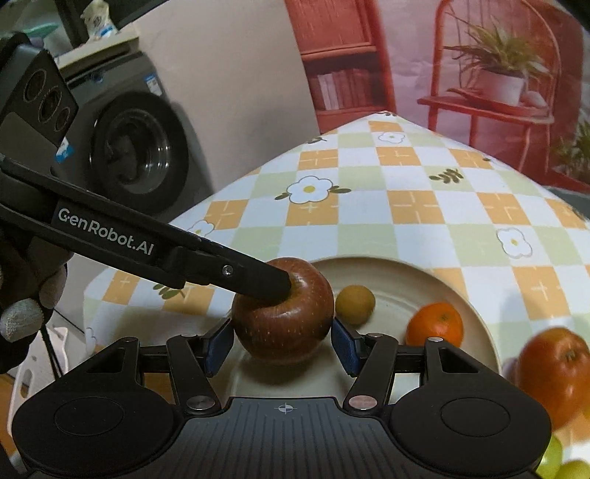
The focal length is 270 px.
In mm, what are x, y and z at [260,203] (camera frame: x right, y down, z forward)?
(-26, -66, 327)

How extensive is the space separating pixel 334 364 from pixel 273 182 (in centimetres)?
25.0

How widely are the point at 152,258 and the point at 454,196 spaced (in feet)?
0.98

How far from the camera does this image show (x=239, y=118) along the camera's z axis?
1.03 meters

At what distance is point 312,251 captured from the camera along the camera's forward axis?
0.838ft

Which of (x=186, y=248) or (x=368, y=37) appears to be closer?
(x=186, y=248)

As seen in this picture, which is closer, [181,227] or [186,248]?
[186,248]

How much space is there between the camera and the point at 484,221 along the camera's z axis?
0.734ft

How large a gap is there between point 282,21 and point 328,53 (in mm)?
361

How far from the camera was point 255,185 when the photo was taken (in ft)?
1.18

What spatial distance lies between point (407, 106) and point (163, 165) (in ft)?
2.94

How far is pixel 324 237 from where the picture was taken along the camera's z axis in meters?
0.26

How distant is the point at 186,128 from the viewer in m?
1.09

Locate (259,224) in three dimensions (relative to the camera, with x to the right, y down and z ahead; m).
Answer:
(-0.026, -0.036, 0.301)

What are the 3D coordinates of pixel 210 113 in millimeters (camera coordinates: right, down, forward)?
(-308, -612, 1028)

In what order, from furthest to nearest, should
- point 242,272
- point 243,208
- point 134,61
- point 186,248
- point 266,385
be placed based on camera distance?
point 134,61 > point 243,208 > point 266,385 > point 242,272 > point 186,248

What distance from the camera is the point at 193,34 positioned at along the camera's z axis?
0.75m

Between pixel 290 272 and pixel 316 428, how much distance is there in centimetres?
10.1

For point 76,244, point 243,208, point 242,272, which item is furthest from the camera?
point 243,208

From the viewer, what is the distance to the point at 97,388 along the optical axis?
5.2 centimetres

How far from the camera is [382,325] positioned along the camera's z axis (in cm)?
18.4

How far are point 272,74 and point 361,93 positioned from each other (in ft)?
1.44
